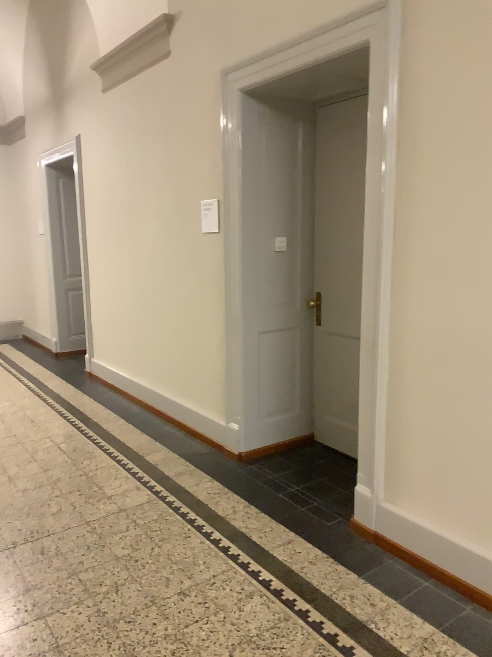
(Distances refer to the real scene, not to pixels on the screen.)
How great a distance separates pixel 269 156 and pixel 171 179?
37.7 inches

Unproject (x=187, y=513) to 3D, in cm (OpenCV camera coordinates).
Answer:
(-32, 105, 297)

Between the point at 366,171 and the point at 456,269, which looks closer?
the point at 456,269

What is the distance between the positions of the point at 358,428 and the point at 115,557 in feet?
4.32

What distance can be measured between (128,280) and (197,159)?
1520mm

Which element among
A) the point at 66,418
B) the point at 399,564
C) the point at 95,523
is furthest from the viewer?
the point at 66,418

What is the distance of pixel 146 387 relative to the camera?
15.8 ft

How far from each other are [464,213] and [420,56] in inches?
27.4

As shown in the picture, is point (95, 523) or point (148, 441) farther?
point (148, 441)

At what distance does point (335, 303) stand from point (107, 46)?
312cm

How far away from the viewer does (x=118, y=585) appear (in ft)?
7.79

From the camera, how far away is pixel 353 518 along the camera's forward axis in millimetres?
2791

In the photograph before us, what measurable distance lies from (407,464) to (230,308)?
156 centimetres

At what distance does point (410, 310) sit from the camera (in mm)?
2447

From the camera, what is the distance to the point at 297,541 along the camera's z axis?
268cm

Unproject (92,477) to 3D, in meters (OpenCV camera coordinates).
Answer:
(-0.95, 0.97, 3.41)

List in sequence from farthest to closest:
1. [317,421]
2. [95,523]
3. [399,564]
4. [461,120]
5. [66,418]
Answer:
[66,418] > [317,421] > [95,523] > [399,564] > [461,120]

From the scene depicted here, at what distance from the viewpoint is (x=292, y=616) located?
218cm

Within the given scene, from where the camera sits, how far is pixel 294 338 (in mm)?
3777

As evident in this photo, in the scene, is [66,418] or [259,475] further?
[66,418]

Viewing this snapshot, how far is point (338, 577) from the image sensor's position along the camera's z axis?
240cm

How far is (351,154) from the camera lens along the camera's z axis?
11.4 ft

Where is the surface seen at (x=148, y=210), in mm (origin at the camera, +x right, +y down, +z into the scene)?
(-795, -914, 4508)
